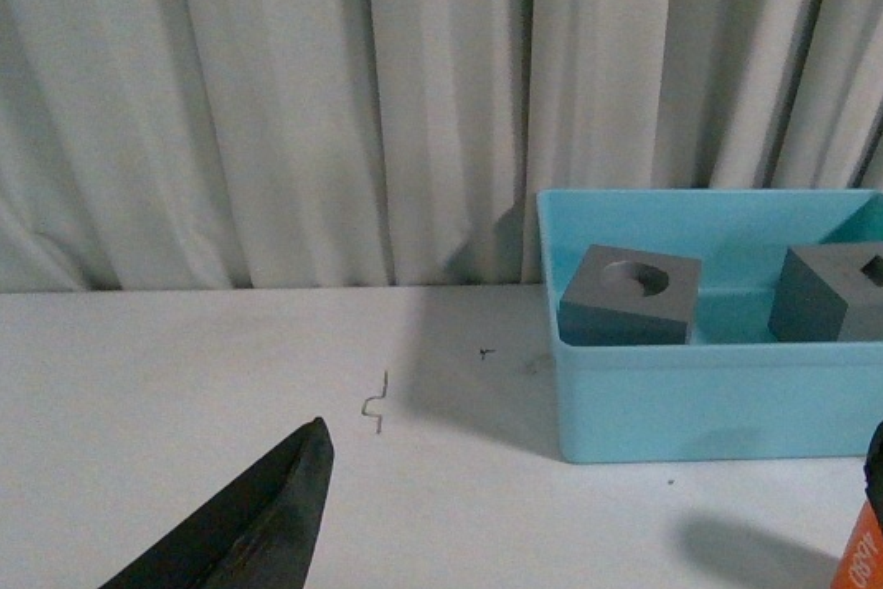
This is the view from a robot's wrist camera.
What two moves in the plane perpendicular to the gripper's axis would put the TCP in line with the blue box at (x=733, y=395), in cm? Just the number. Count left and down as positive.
[-11.9, 18.9]
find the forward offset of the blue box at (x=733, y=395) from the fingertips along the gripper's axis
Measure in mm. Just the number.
240
